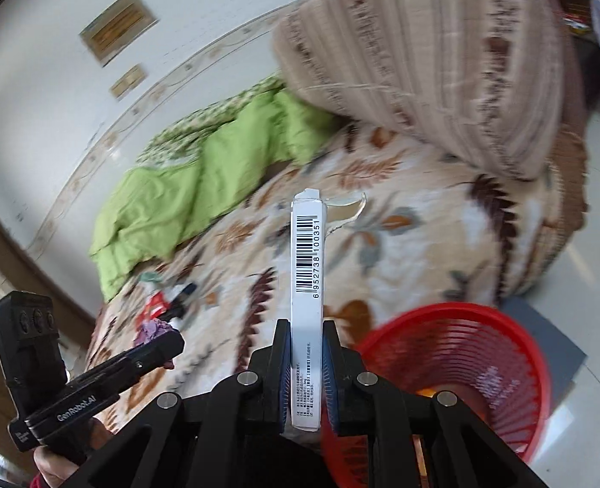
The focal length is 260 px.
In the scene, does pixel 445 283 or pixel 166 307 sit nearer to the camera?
pixel 445 283

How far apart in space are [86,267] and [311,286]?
1522mm

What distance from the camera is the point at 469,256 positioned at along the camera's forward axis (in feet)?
0.874

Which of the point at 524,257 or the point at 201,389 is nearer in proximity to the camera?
the point at 524,257

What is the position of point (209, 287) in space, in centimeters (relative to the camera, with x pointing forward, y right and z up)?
(53.4, -19.3, -9.2)

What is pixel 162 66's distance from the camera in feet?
2.725

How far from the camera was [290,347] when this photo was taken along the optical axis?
0.110 meters

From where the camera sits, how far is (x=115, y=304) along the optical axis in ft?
2.738

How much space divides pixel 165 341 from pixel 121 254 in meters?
0.845

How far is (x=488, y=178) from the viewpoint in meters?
0.307

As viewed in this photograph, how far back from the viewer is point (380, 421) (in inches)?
2.30

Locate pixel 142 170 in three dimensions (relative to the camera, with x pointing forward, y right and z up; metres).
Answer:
(0.821, -0.581, 0.278)

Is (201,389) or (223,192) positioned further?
(223,192)

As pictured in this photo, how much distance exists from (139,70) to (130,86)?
84mm

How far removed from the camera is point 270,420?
0.214ft

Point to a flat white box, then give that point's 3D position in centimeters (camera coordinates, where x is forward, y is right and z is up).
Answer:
(307, 305), at (11.0, 0.3, -2.6)

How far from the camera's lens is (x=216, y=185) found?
0.812 m

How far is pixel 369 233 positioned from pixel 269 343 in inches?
8.20

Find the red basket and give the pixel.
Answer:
(478, 348)
